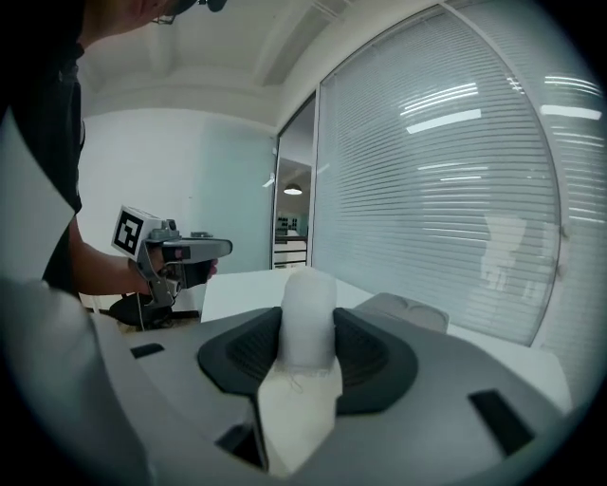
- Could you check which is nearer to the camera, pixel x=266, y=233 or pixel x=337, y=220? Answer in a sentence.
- Pixel x=337, y=220 is the nearer one.
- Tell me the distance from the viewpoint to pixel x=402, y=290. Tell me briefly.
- Close to 0.45 meters.
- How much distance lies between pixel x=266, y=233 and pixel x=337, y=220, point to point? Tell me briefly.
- roughly 1.14 meters
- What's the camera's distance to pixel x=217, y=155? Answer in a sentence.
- It's roughly 1.28 meters from the lens.
